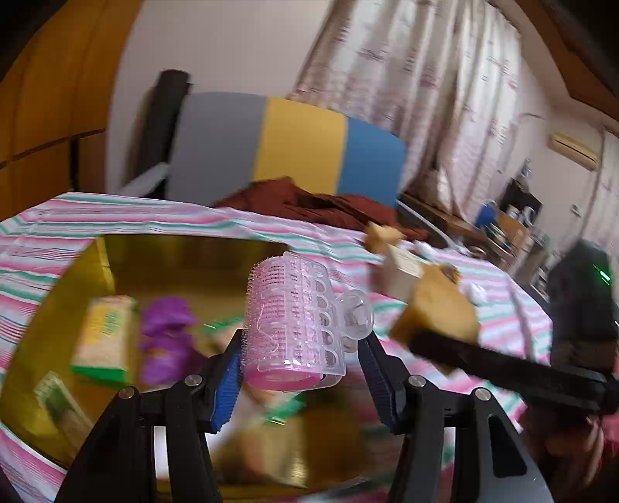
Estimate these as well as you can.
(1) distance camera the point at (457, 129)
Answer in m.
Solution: 1.073 m
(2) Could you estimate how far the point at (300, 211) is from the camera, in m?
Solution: 0.628 m
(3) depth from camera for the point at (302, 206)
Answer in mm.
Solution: 689 mm
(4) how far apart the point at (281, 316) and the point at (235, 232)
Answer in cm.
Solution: 32.1 cm
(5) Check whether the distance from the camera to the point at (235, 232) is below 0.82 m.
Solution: yep
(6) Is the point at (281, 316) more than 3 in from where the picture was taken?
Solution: yep
